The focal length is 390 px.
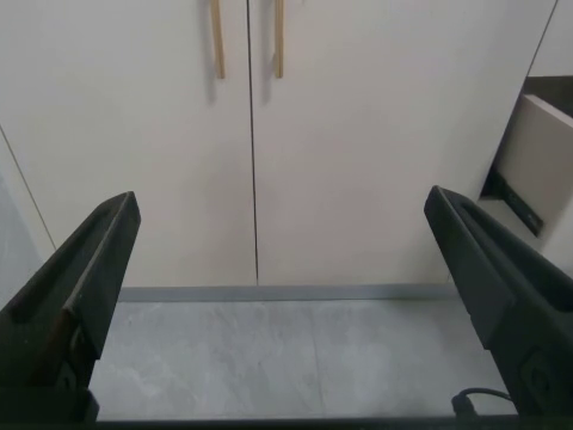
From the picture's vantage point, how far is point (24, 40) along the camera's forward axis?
51.1cm

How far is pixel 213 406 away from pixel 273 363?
156 millimetres

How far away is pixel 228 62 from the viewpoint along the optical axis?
0.561 m

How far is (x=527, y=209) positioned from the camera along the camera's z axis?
0.642m

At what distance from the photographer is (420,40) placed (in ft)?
1.858

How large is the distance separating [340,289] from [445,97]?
0.511 m

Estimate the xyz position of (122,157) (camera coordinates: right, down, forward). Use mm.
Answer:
(-279, -98, 638)

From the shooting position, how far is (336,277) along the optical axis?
0.876 meters

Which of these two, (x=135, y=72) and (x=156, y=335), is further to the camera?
(x=156, y=335)

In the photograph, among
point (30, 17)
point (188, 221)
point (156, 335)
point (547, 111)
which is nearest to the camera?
point (30, 17)

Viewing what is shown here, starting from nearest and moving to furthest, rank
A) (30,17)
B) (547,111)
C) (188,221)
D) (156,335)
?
(30,17), (547,111), (188,221), (156,335)

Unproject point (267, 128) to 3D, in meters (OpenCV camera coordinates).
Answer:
(-0.032, -0.140, 0.632)

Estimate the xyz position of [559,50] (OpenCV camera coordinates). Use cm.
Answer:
(39.8, -24.1, 59.9)

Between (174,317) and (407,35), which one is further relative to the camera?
(174,317)

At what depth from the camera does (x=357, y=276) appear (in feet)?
2.879

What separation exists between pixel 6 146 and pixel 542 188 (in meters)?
0.847

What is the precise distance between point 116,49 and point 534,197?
661 millimetres

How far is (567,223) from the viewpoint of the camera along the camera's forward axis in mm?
587

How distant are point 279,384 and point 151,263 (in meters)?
0.371

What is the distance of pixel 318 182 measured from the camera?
706 millimetres

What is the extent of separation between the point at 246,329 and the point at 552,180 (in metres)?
0.656

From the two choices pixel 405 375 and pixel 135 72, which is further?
pixel 405 375

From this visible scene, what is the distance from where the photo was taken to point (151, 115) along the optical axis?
0.599m
